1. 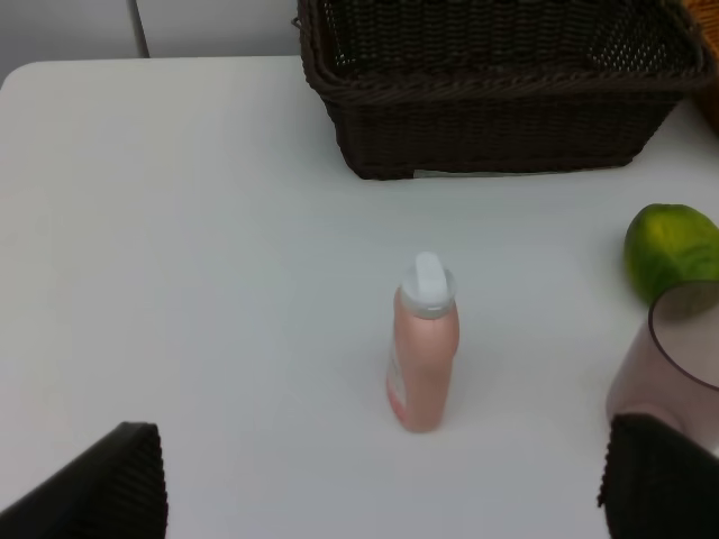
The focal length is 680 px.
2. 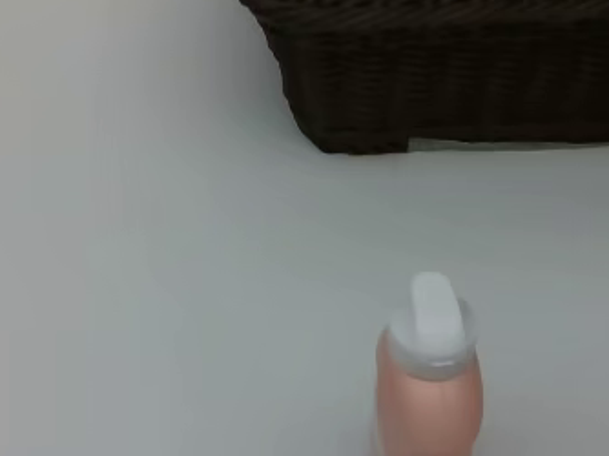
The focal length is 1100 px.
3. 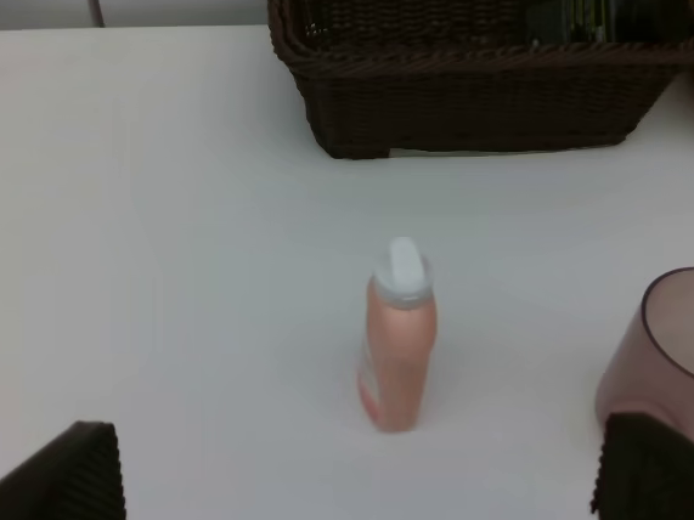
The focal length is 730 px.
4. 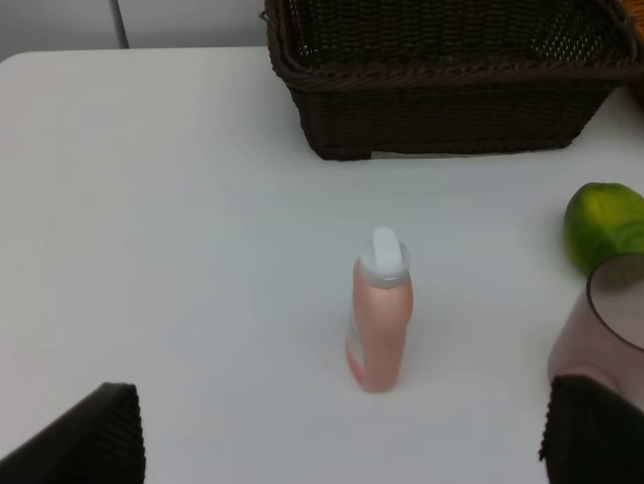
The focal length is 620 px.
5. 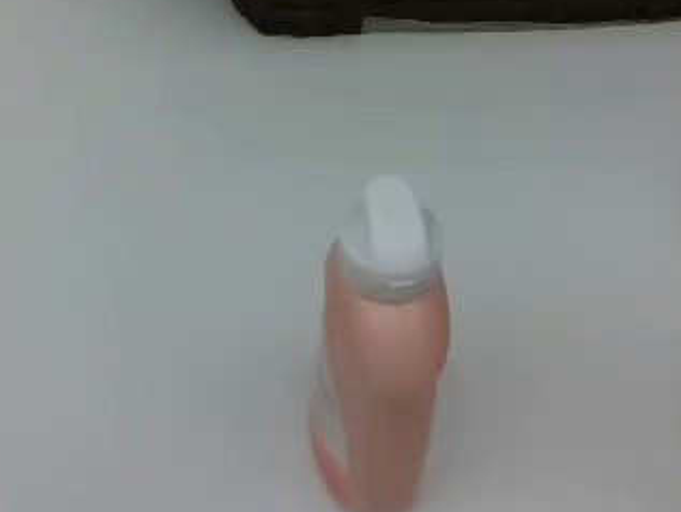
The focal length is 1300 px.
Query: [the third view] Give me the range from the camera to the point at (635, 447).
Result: 10.8 cm
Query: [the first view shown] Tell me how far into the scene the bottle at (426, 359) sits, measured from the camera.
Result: 34.5 cm
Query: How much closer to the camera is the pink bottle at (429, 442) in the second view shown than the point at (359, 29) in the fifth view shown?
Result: 19.7 cm
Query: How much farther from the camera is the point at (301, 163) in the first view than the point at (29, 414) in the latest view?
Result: 12.9 cm
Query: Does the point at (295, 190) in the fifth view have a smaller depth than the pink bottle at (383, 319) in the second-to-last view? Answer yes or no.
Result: No
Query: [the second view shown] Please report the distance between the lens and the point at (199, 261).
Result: 49.4 cm
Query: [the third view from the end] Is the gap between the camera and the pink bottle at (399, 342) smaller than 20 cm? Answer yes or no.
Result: No
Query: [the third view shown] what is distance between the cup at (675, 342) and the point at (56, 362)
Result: 33.5 cm
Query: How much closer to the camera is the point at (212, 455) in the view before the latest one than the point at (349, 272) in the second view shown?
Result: 11.7 cm
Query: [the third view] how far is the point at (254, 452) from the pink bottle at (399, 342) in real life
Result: 11.0 cm
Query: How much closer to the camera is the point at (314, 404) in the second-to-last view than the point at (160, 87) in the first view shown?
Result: 21.0 cm
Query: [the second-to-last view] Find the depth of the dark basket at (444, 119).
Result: 49.7 cm
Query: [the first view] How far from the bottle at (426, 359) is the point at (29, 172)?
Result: 36.6 cm
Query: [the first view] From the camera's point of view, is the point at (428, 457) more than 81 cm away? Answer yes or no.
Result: No
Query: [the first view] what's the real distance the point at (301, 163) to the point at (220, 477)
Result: 26.4 cm
